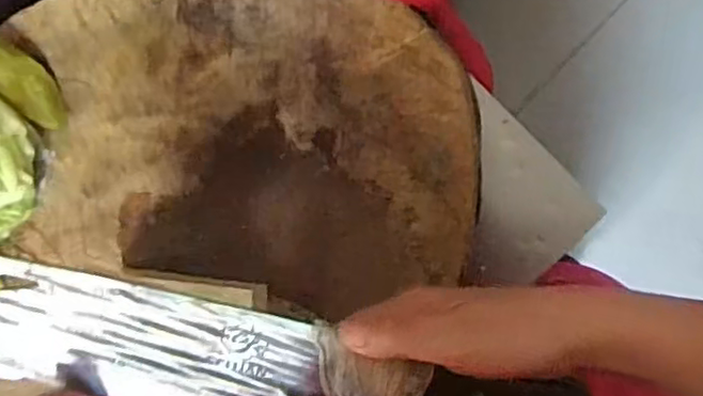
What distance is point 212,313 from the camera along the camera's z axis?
1.090ft

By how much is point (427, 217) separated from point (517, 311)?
7.98 inches

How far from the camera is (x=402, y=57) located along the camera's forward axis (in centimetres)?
53.5

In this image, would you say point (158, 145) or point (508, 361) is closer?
point (508, 361)

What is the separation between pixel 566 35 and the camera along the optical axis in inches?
52.43

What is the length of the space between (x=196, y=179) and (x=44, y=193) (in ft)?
0.384

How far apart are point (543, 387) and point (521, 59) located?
1.078 metres

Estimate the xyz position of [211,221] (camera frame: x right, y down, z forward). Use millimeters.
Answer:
(-108, 18, 555)

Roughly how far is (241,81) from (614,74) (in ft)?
3.225

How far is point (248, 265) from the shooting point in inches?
21.70

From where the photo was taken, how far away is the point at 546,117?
136.0cm

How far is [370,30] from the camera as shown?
537 mm

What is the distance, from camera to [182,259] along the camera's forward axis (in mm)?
558

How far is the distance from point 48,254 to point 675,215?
112.6cm

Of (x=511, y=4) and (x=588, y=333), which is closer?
(x=588, y=333)

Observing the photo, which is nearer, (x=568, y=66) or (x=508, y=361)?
(x=508, y=361)

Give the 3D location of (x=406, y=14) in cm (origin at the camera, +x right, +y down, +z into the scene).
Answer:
(4.2, -13.7, 53.4)

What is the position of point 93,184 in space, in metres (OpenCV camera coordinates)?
(-0.199, -0.010, 0.566)

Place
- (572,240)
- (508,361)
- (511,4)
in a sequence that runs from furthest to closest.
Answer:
(511,4) > (572,240) > (508,361)

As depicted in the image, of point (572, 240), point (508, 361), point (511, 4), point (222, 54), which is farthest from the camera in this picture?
point (511, 4)

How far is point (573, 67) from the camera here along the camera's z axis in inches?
52.76

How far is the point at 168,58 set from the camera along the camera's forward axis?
55.1cm

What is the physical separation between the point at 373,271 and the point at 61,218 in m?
0.248
